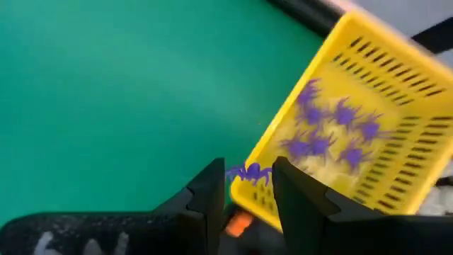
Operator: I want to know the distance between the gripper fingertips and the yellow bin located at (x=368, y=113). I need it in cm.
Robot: 14.6 cm away.
